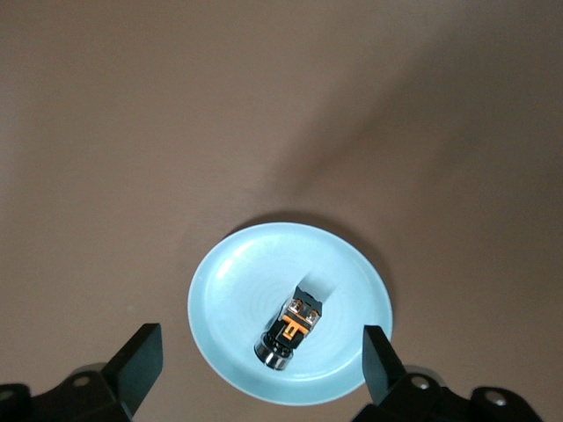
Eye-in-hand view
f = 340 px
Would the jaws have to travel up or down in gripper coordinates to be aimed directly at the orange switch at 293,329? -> down
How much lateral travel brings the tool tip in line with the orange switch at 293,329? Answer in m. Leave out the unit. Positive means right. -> +0.018
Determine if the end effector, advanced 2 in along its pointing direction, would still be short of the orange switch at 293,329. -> yes
